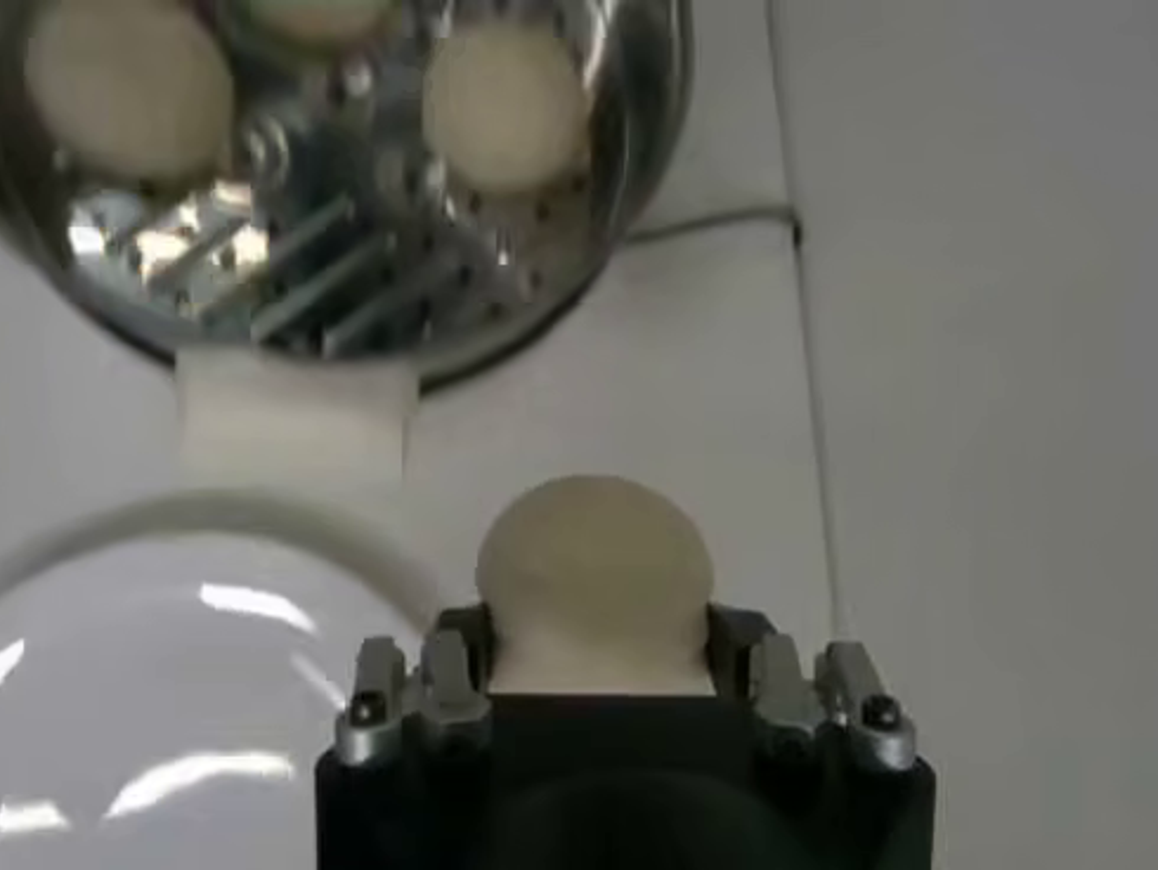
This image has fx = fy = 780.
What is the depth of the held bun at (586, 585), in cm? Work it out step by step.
Actual size ≈ 6.9 cm
Edge pixels: (478, 585), (712, 585)
Size in pixels = 712 - 478 = 234 px
Depth = focal length × actual size / size in pixels = 780 × 6.9 / 234 = 23.0 cm
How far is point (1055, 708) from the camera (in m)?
0.499
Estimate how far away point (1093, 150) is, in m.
0.582
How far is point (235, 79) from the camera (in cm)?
34.3
